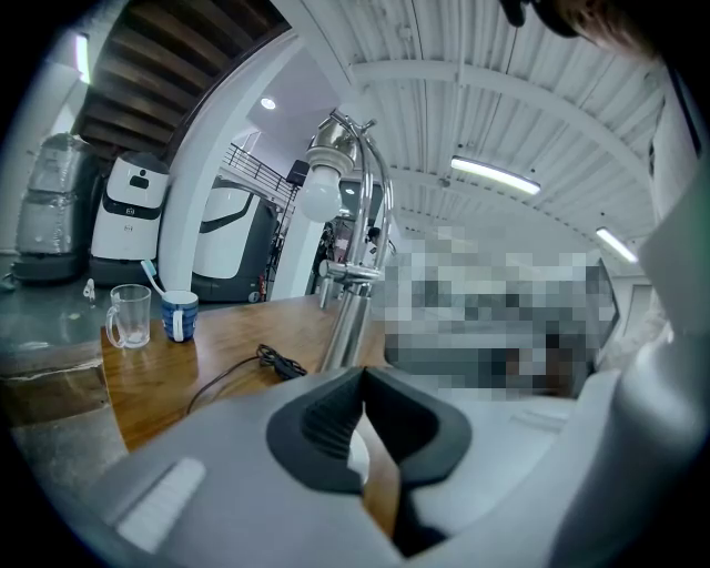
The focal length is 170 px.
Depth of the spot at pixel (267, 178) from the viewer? 4.01 m
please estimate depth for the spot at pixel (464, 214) 2.94 m
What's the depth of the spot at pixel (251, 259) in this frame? 1.31 m
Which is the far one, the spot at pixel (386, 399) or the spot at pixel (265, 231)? the spot at pixel (265, 231)
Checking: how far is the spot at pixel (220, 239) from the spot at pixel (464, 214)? 3.90 m
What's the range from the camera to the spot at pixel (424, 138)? 1.63 m
